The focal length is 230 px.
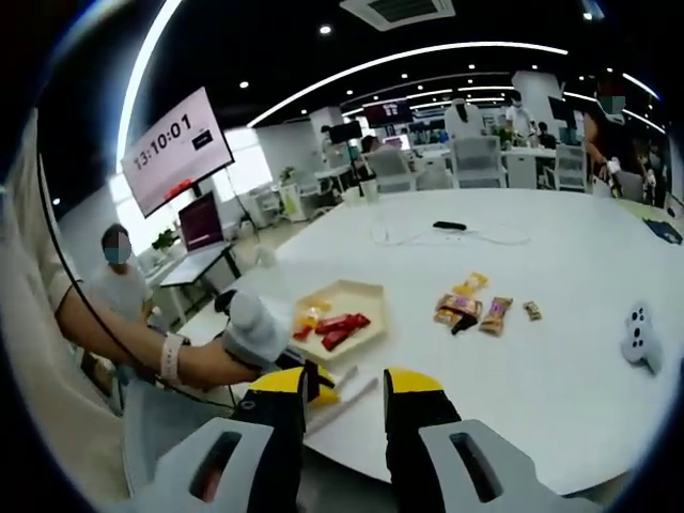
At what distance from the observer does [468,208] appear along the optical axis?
758 millimetres

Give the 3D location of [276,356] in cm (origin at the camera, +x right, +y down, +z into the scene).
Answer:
(-7.5, 9.8, 22.2)

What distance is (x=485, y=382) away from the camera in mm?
240

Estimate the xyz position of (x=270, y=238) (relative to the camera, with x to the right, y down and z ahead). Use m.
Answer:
(-1.351, -0.473, 3.890)

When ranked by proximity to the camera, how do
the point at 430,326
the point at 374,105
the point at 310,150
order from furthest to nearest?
1. the point at 310,150
2. the point at 374,105
3. the point at 430,326

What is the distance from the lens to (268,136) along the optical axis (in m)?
4.973

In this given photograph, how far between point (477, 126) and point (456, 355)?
7.787 ft

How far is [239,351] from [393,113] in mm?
3066

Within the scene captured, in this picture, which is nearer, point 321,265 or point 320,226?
point 321,265

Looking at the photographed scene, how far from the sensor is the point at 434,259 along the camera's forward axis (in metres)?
0.542

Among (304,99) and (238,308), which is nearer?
(238,308)

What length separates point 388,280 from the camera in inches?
20.53

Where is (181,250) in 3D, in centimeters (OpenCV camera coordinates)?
(-156.9, -13.9, 173.1)

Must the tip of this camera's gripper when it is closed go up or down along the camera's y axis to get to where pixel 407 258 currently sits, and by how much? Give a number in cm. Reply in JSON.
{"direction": "up", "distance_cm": 7.4}

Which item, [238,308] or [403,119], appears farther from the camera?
[403,119]

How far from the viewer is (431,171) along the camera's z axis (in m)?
2.405

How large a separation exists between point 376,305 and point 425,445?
0.404 m

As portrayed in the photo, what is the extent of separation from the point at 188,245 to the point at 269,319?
40.24 inches

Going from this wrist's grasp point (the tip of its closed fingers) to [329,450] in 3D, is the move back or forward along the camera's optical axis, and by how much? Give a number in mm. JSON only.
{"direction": "forward", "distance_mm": 94}

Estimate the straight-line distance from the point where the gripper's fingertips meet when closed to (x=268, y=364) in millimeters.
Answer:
145

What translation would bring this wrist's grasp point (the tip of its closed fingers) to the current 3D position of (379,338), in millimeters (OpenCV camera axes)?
(48, 73, 252)

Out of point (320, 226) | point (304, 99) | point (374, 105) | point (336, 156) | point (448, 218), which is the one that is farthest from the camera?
point (304, 99)

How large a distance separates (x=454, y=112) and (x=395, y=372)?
2522 millimetres

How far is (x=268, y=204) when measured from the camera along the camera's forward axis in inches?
176.24

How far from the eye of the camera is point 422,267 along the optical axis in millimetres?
527

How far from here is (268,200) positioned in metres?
4.452

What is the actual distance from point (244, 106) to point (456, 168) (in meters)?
4.368
